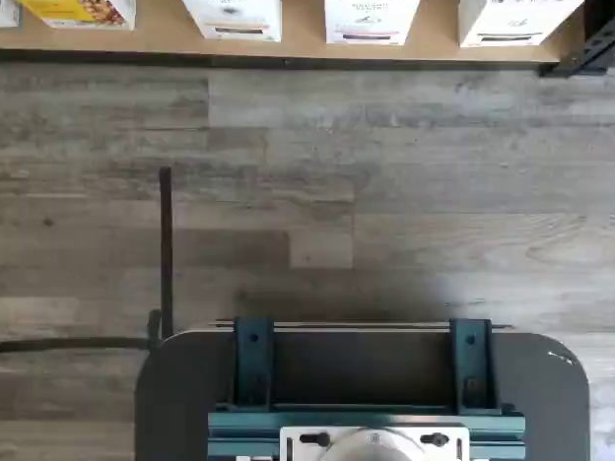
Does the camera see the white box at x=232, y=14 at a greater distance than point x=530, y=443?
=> yes
